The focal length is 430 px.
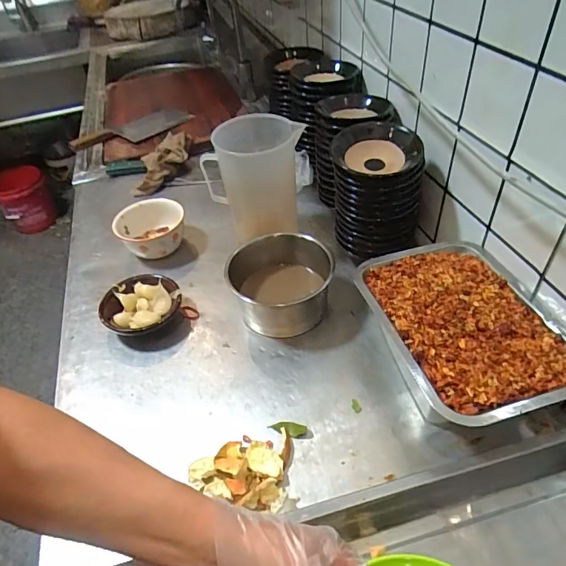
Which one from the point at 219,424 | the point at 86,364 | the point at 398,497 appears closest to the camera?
the point at 398,497

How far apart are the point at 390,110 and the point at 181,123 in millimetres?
615

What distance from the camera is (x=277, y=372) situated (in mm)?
589

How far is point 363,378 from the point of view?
0.575 m

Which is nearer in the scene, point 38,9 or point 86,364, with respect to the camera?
point 86,364

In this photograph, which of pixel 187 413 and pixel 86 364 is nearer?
pixel 187 413

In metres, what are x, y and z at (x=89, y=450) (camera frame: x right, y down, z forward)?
(-0.142, 0.123, 0.314)

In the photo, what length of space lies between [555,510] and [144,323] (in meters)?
0.546

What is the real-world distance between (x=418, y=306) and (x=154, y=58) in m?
1.654

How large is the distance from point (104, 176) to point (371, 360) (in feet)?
2.418

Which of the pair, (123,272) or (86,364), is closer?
(86,364)

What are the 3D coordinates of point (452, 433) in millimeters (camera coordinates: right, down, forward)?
(200, 177, 507)

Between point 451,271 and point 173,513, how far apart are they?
43.2 centimetres

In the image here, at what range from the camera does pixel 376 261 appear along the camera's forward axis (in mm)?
591

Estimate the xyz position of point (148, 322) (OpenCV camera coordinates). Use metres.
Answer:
(-0.199, 0.059, 0.636)

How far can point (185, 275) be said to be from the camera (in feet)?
2.415

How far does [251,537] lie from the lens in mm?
304

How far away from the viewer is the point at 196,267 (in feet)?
2.492

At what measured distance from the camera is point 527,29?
23.10 inches

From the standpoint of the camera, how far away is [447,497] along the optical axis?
0.439 metres

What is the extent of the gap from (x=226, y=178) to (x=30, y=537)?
1202 millimetres

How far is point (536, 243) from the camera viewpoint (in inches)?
25.36

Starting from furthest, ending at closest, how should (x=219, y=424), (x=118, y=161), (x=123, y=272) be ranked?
(x=118, y=161) > (x=123, y=272) > (x=219, y=424)
